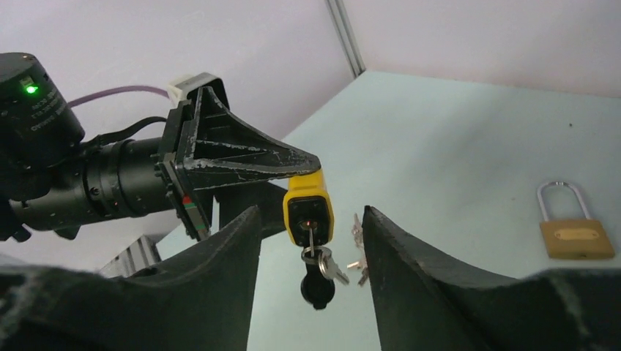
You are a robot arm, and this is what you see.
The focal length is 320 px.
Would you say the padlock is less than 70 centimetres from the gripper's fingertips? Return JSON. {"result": true}
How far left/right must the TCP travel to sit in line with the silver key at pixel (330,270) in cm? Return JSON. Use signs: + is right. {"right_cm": 1.1}
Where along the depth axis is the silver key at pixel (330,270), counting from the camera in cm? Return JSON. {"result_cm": 19.0}
